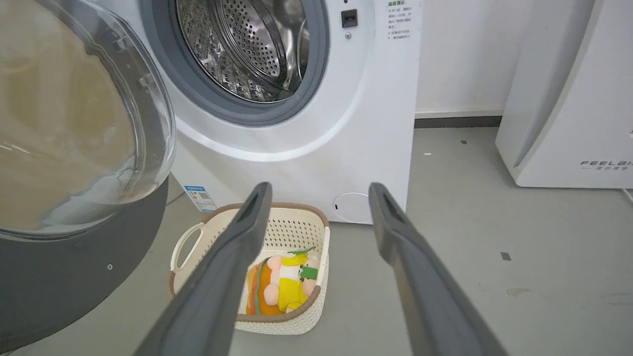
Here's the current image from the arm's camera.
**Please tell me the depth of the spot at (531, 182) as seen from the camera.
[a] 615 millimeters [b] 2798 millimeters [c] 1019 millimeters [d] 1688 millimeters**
a

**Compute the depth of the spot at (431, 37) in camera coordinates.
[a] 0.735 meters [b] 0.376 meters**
a

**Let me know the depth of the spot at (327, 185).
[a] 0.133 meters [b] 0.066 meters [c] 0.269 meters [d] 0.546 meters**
d

